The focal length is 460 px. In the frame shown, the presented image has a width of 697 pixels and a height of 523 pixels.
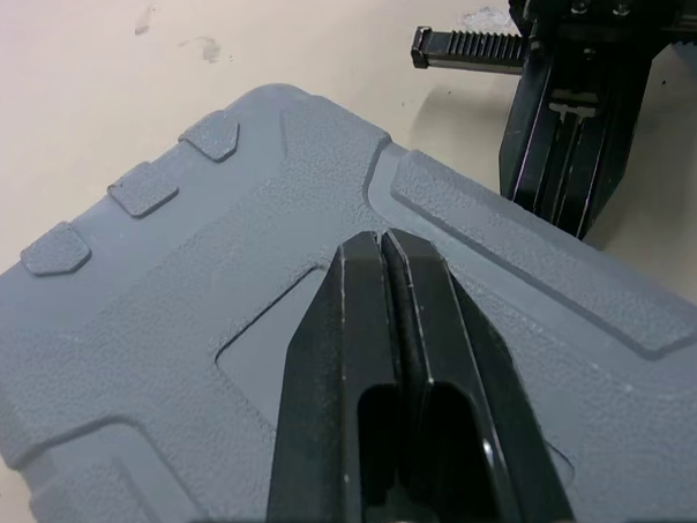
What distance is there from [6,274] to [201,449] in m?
0.078

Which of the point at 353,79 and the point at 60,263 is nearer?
the point at 60,263

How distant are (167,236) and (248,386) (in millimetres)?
50

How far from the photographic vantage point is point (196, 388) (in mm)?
94

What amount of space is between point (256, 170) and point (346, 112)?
3.2 cm

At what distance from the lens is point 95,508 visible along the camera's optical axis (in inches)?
3.32

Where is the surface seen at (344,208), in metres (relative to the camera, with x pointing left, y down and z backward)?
(0.001, -0.014, -0.116)

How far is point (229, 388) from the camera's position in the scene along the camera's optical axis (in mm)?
93

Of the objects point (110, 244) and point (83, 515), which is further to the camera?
point (110, 244)

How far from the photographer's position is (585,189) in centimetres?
12.3

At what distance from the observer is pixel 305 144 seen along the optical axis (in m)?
0.128

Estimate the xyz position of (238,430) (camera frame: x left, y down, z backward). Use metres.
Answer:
(0.022, 0.033, -0.089)

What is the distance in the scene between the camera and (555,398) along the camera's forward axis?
8.3 centimetres

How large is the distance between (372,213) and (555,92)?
6.9cm

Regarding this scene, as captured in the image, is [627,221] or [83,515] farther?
[627,221]

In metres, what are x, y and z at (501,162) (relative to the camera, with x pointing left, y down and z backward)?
(-0.047, -0.030, -0.136)

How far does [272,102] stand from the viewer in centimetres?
13.6

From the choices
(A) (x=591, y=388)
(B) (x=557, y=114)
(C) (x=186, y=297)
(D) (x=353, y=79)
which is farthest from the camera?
(D) (x=353, y=79)

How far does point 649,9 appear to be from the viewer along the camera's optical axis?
0.383 ft

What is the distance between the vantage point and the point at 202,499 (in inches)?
3.27

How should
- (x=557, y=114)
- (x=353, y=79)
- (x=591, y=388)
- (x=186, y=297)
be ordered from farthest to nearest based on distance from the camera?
(x=353, y=79)
(x=557, y=114)
(x=186, y=297)
(x=591, y=388)

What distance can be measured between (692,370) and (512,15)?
11.3cm

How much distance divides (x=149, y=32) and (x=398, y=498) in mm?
247
